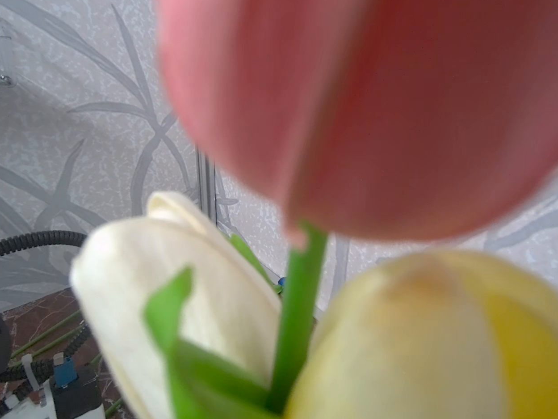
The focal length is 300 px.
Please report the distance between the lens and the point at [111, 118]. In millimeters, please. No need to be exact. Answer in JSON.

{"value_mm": 574}

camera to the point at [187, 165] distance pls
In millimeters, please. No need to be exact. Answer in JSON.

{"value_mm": 707}

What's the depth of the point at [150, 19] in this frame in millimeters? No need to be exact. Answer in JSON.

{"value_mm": 562}

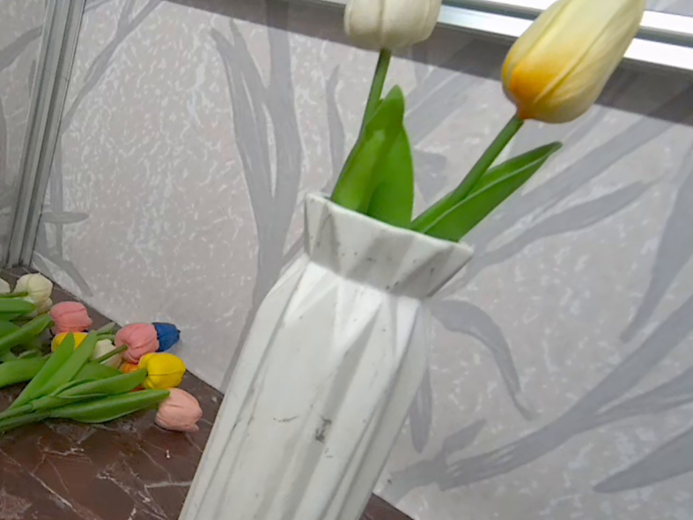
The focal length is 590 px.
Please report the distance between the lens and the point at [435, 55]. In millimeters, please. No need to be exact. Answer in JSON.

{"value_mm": 626}

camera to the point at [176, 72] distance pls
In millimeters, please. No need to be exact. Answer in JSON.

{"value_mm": 722}

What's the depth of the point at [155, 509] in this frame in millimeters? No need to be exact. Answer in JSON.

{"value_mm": 404}

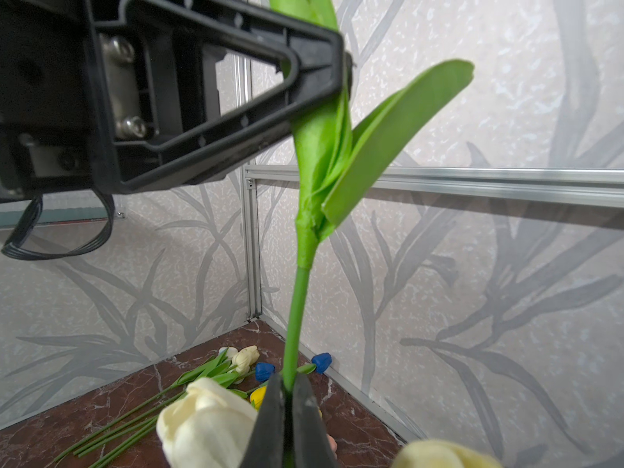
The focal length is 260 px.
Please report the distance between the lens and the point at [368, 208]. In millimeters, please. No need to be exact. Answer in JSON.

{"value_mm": 473}

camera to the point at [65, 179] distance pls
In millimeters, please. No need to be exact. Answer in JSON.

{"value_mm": 84}

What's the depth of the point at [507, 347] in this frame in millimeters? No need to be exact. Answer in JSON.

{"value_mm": 358}

